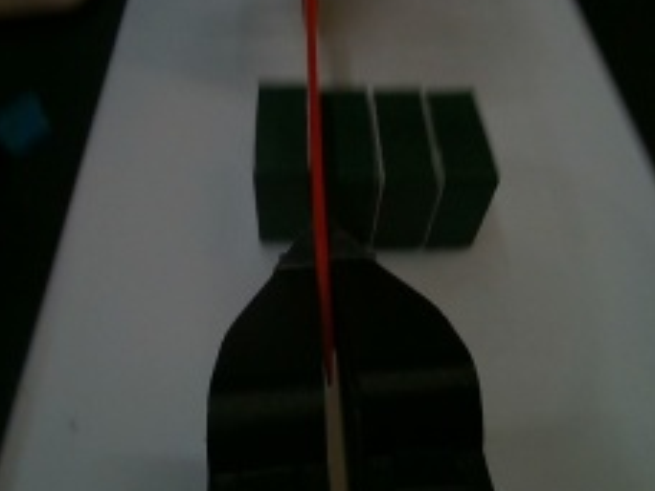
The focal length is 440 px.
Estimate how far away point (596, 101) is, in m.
0.232
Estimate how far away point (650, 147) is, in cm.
21.8
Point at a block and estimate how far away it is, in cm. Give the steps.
Pixel: (469, 173)
Edges: (440, 169), (495, 169)
Apparent size = 495 - 440 = 55 px
Actual size: about 2.0 cm
Depth = focal length * actual size / apparent size = 440 * 2.0 / 55 = 16.0 cm
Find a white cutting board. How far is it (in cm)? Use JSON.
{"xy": [561, 302], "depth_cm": 17.7}
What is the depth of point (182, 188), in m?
0.201
